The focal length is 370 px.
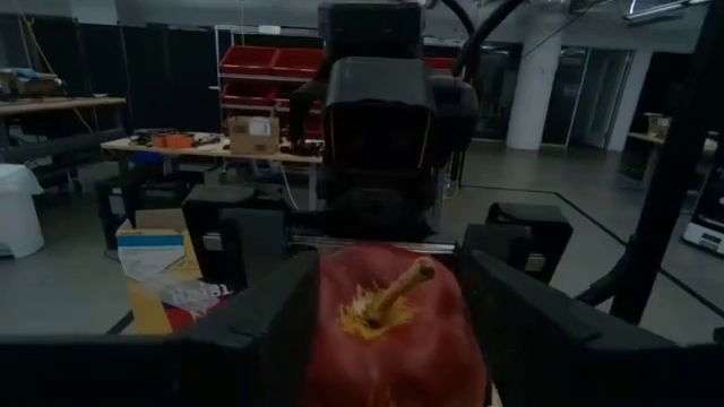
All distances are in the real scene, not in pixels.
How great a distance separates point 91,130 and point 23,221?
4.252ft

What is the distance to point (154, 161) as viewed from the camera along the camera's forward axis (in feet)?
10.05

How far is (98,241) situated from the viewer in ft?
9.33

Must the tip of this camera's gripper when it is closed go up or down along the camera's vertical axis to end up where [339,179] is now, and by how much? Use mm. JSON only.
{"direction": "up", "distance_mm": 32}

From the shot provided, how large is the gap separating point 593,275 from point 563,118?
3.85 m

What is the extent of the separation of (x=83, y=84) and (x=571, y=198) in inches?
230.90

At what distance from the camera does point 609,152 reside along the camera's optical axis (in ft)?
19.49

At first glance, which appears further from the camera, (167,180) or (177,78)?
(177,78)

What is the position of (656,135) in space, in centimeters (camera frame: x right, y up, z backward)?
(382.3, 93.6, -473.3)

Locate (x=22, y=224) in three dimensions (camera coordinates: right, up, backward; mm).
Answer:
(-2388, -124, -2529)

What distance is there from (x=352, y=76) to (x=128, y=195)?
3053 mm

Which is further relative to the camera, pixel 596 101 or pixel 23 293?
pixel 596 101

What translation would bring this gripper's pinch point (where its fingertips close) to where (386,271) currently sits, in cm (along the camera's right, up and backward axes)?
(-0.3, -0.3, -1.5)

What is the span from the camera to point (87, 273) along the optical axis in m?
2.43

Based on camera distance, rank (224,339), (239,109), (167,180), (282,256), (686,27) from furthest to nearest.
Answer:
(686,27) → (239,109) → (167,180) → (282,256) → (224,339)

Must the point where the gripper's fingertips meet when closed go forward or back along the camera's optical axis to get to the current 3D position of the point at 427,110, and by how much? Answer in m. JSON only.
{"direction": "forward", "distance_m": 0.045}

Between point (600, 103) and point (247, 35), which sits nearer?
point (247, 35)

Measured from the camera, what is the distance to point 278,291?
0.252 ft

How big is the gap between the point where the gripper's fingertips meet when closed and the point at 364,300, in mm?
15

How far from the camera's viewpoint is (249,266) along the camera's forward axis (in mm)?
159

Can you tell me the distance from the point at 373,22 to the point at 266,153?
2.49m

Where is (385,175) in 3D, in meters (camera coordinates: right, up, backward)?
(0.010, 0.015, -0.178)

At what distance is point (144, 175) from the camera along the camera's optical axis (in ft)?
9.52

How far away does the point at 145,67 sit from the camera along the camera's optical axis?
3975 millimetres

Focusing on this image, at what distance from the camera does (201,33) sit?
3963 mm

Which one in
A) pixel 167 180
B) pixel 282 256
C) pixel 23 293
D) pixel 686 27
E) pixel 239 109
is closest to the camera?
pixel 282 256

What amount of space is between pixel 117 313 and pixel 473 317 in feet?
8.24
